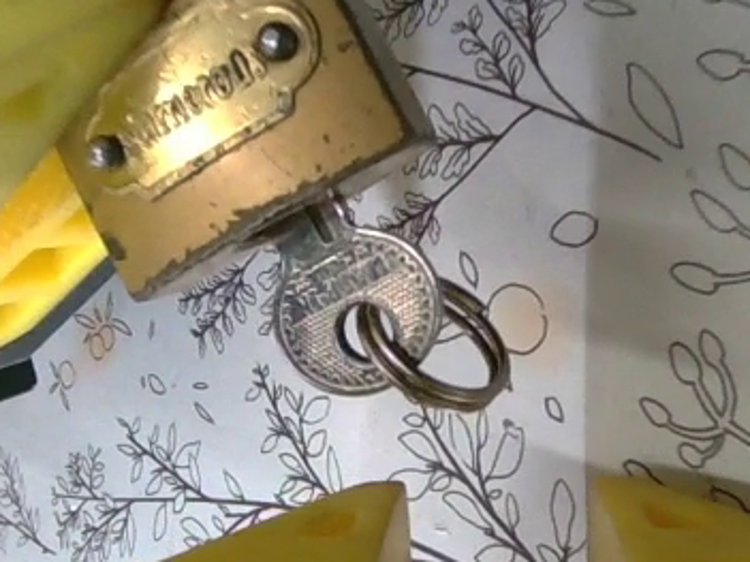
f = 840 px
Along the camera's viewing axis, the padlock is 6.5cm out.
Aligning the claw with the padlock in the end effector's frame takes 1.9cm left and 5.1cm up.
